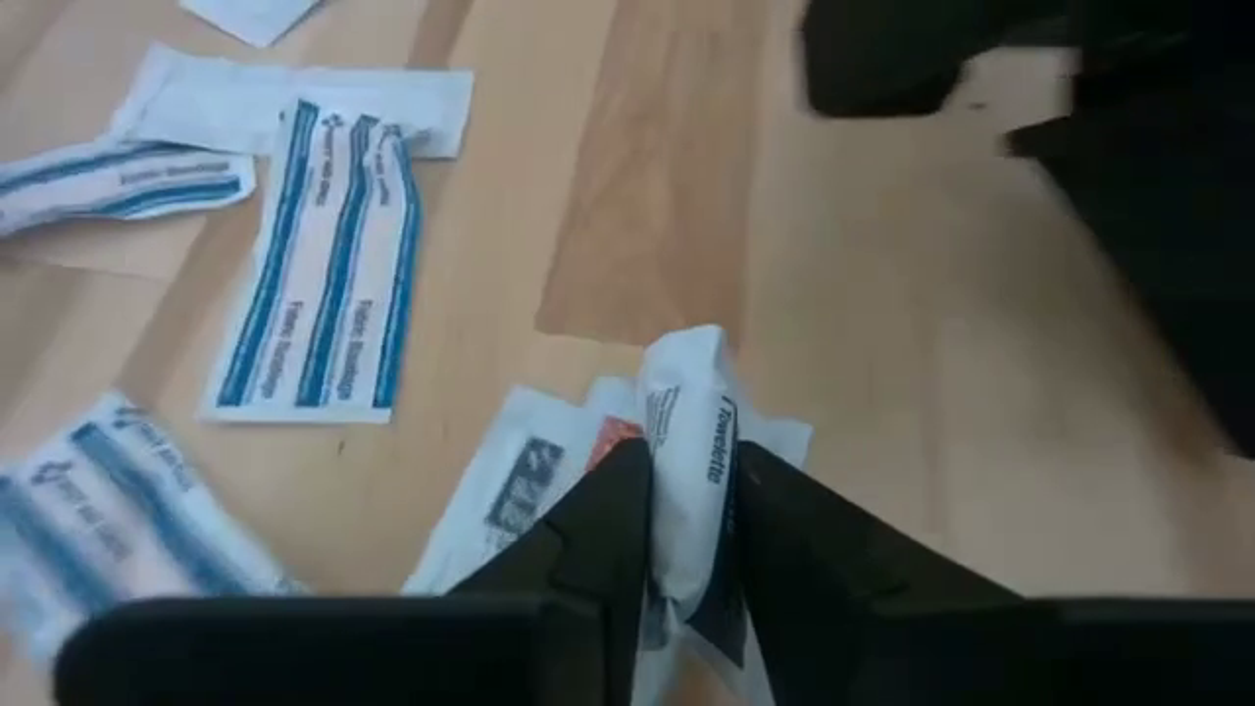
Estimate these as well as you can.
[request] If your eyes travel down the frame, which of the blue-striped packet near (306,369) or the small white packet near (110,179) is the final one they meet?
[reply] The blue-striped packet.
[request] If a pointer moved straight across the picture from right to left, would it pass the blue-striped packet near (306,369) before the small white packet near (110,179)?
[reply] Yes.
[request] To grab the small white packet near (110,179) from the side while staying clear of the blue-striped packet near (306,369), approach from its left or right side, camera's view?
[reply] Left.
